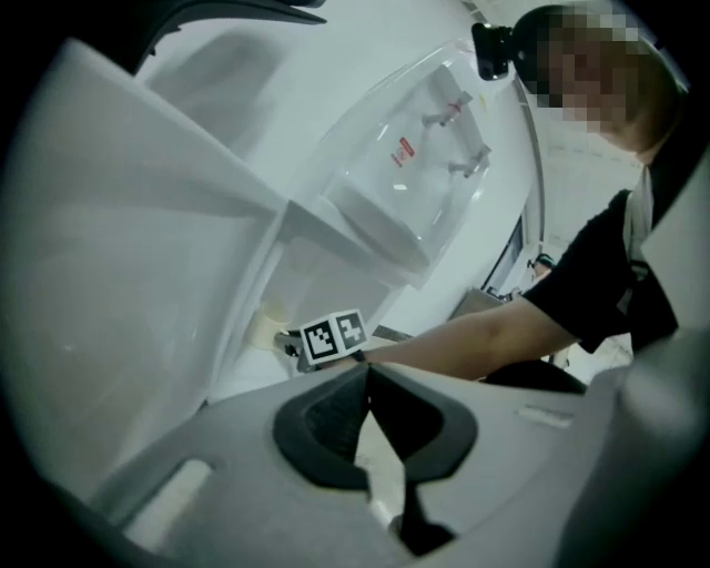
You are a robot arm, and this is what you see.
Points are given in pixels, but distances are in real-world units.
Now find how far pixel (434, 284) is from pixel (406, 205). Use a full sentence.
A straight line from pixel (406, 205) to pixel (434, 284) would be 958 millimeters long.
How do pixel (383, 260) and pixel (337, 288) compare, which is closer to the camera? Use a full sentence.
Looking at pixel (383, 260) and pixel (337, 288), what sits nearer the lens is pixel (383, 260).
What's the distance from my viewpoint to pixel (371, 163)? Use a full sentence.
The camera is separated from pixel (371, 163) by 191 millimeters.
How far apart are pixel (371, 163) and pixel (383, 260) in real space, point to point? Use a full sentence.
The 3D distance between pixel (371, 163) and pixel (383, 260) comes to 130 millimeters.
